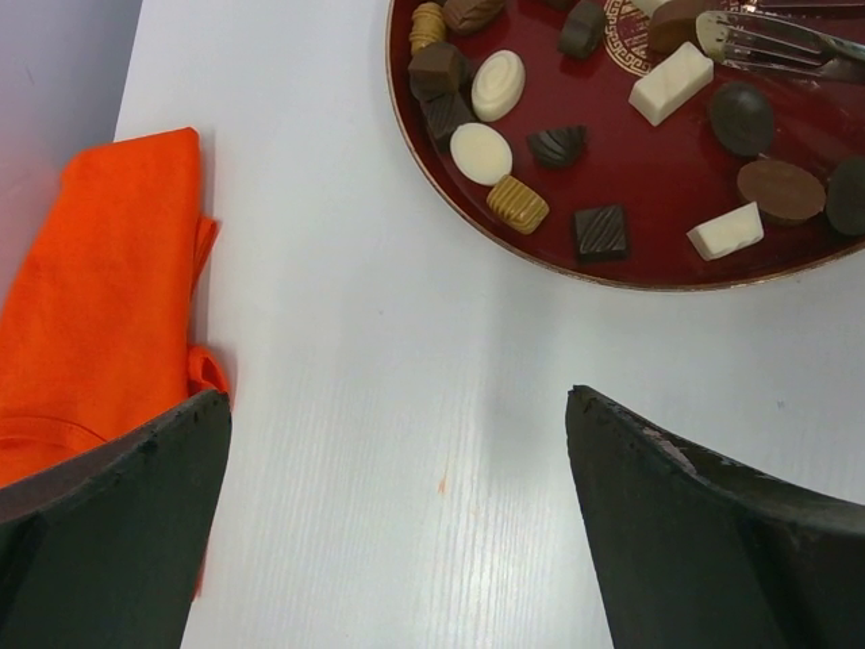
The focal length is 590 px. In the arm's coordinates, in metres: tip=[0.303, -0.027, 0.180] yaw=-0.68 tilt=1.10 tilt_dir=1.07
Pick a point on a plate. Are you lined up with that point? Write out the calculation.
Plate: at (658, 169)
Going straight down, the gripper lands at: (507, 418)
Gap right in the picture: about 0.083 m
Gap up in the picture: about 0.121 m
Picture right, in the arm's axes = (cos(yaw), sin(yaw)) = (cos(-0.68), sin(-0.68)) = (0.778, -0.629)
Picture up, in the arm's axes = (-sin(yaw), cos(yaw)) = (0.629, 0.778)
Move = gap right * picture right + gap up * picture up = 0.083 * (0.778, -0.629) + 0.121 * (0.629, 0.778) = (0.141, 0.042) m
New position = tip + move = (0.303, -0.027) + (0.141, 0.042) = (0.444, 0.015) m
Distance to move = sqrt(0.141^2 + 0.042^2) = 0.147 m
Lined up (within 0.02 m)? 0.147 >= 0.02, so no
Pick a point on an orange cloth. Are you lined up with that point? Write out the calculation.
Orange cloth: at (93, 364)
Going straight down, the gripper lands at: (507, 418)
Gap right in the picture: about -0.260 m
Gap up in the picture: about 0.039 m
Picture right, in the arm's axes = (cos(yaw), sin(yaw)) = (cos(-0.68), sin(-0.68)) = (0.778, -0.629)
Picture up, in the arm's axes = (-sin(yaw), cos(yaw)) = (0.629, 0.778)
Move = gap right * picture right + gap up * picture up = -0.260 * (0.778, -0.629) + 0.039 * (0.629, 0.778) = (-0.178, 0.194) m
New position = tip + move = (0.303, -0.027) + (-0.178, 0.194) = (0.125, 0.167) m
Distance to move = sqrt((-0.178)^2 + 0.194^2) = 0.263 m
Lined up (within 0.02 m)? 0.263 >= 0.02, so no
